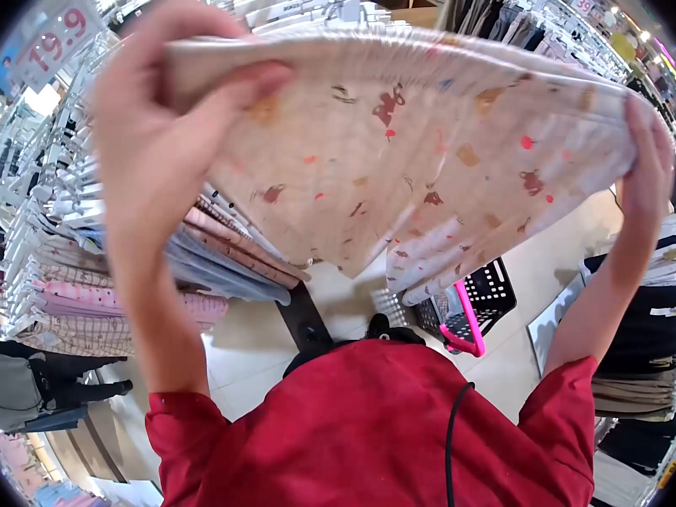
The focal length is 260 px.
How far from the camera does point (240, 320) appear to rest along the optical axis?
1407 mm

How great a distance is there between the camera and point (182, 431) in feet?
0.589

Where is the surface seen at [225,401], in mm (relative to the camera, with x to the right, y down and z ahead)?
(-720, 939, 1341)

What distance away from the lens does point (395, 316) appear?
1466 mm

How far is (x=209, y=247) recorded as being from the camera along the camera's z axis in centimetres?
41.2

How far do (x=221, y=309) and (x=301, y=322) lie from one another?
0.507m

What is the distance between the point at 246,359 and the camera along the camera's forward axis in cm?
140.4

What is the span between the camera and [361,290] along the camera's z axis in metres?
1.471

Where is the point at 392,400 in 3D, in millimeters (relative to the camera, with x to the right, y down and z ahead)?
(74, 196, 303)

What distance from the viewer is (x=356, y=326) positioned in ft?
4.716

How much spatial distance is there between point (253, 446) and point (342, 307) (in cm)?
125.5

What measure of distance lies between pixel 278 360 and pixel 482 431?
1377 mm

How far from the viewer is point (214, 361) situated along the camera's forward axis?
53.80 inches

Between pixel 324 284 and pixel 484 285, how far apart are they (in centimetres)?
89.5

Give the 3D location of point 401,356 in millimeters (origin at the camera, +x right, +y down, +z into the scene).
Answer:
(109, 177, 414)

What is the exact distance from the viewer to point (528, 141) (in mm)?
136
